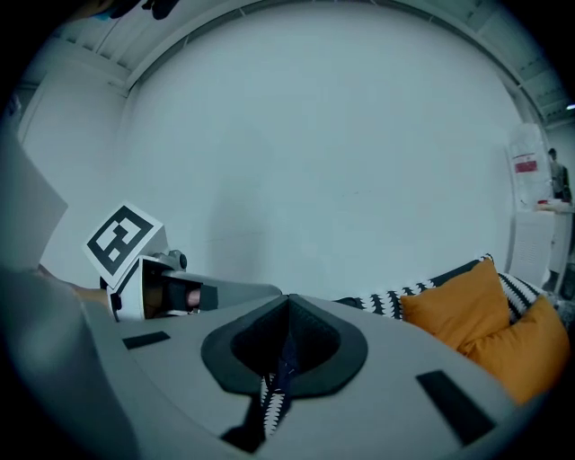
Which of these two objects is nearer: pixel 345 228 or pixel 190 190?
pixel 345 228

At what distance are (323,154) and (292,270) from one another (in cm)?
41.4

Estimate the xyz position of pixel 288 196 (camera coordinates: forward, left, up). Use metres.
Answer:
(0.445, 0.002, 0.109)

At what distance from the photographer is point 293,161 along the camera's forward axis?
0.43 meters

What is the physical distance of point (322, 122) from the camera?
1.296ft

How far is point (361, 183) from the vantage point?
1.320 ft

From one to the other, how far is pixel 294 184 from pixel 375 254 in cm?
37.1

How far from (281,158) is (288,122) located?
0.469 feet

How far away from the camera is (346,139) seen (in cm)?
39.1

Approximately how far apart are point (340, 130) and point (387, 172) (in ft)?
0.70

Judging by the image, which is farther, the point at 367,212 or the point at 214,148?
the point at 214,148

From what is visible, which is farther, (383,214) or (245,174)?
(245,174)

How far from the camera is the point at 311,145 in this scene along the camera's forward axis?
16.25 inches

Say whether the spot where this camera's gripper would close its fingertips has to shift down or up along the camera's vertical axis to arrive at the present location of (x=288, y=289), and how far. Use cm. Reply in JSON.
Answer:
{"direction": "down", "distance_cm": 17.6}

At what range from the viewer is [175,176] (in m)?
0.51

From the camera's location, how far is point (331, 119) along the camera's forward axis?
0.39 m

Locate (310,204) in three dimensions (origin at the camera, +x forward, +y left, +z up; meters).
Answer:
(0.438, -0.069, 0.080)

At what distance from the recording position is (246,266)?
0.50 m

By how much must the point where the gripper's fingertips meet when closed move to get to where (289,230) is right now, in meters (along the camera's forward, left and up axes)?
(0.352, -0.008, 0.047)

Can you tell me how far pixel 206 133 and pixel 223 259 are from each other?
0.55m

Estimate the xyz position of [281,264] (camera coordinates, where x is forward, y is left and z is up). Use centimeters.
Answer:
(47.8, 2.8, -12.9)

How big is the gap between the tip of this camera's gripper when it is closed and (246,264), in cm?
43.1

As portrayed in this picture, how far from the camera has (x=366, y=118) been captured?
0.37m

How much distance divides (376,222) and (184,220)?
2.542 feet

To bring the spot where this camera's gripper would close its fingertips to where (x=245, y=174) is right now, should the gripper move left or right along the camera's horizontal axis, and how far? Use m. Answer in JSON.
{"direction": "left", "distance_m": 0.150}
